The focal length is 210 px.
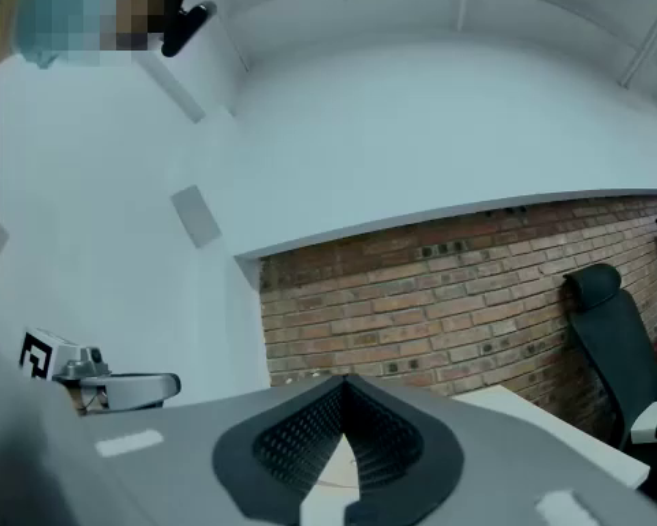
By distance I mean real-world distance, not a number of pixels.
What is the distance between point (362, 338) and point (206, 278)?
0.643 meters

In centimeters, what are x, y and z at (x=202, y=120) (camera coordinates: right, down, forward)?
(-64.1, -71.7, 85.9)

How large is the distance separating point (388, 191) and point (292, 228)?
1.225 feet

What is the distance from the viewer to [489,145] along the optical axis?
2.145 feet

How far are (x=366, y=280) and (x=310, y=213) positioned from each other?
1.096 feet

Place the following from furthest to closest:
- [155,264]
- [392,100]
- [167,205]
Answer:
[392,100] → [167,205] → [155,264]

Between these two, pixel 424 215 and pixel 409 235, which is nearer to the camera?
pixel 424 215

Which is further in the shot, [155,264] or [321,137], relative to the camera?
[321,137]

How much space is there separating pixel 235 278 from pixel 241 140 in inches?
29.70

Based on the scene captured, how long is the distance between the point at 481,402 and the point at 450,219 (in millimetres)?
698

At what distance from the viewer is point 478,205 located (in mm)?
643

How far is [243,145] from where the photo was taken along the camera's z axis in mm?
975

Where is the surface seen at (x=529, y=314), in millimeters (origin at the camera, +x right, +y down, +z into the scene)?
(781, 196, 582)

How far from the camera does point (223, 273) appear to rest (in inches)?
29.06

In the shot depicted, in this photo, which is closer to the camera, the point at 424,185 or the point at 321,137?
the point at 424,185

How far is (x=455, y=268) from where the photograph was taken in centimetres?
71.5

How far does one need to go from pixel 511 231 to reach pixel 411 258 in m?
0.468

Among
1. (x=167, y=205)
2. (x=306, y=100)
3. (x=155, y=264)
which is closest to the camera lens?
(x=155, y=264)

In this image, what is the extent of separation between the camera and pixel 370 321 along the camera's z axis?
2.454ft

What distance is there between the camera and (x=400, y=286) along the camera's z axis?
0.754m

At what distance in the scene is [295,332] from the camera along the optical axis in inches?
31.93

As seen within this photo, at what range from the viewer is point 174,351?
58.7cm

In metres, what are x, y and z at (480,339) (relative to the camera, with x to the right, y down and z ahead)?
(0.558, 0.281, 0.619)
